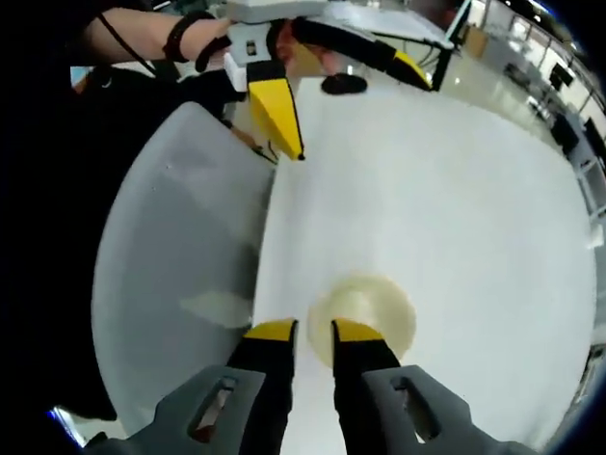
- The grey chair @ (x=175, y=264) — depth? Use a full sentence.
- The range from the camera to the grey chair @ (x=175, y=264) is 18.3 centimeters.
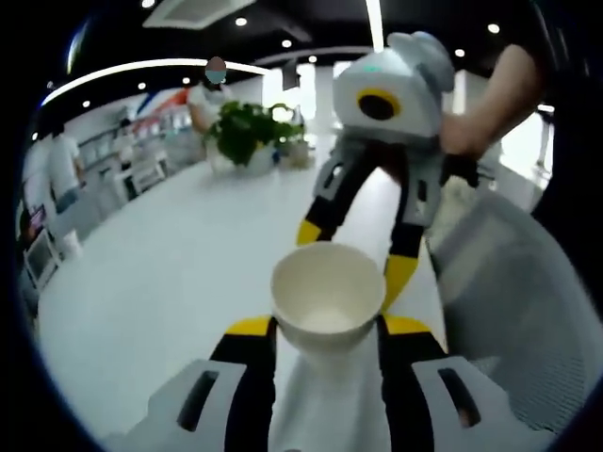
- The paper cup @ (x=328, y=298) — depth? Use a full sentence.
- The range from the camera to the paper cup @ (x=328, y=298) is 14.7 centimeters.
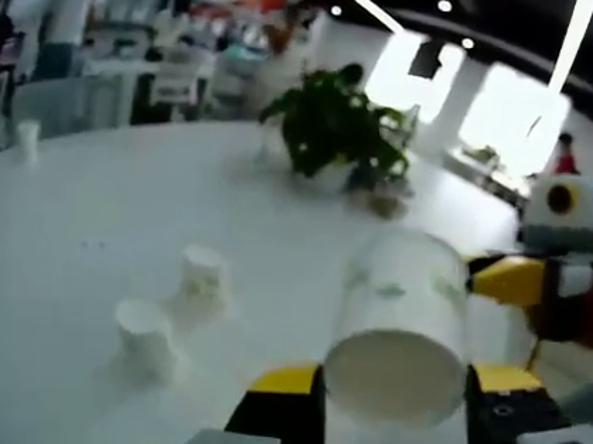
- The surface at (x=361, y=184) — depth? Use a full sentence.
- The range from the camera to the surface at (x=361, y=184) is 80.4 centimeters.
